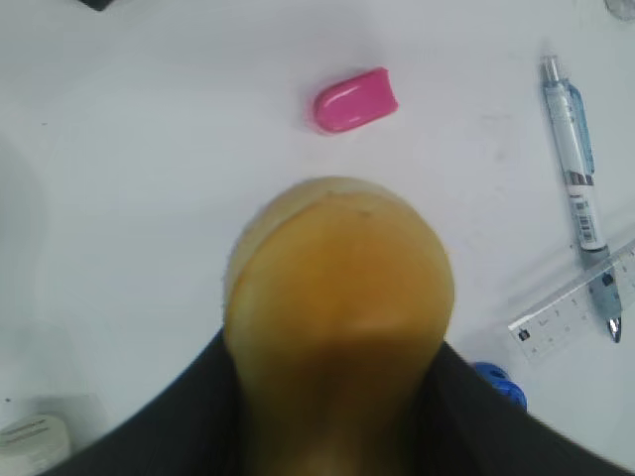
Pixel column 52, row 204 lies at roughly 9 inches from the camera.
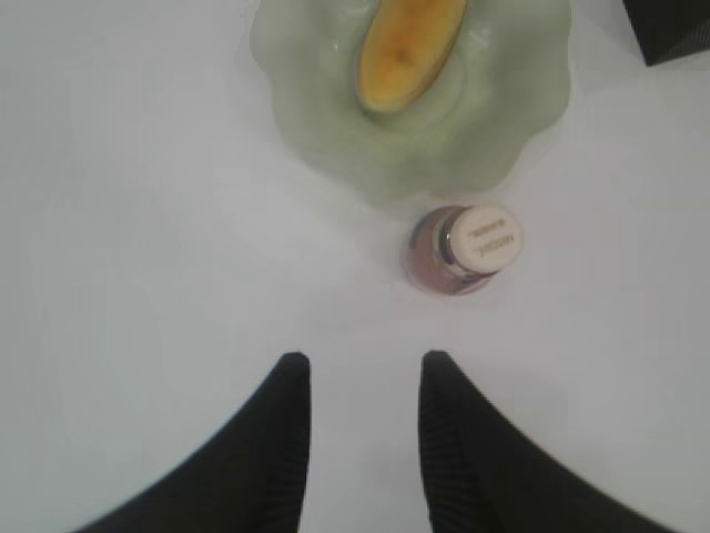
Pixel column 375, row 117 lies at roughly 17 inches from the camera.
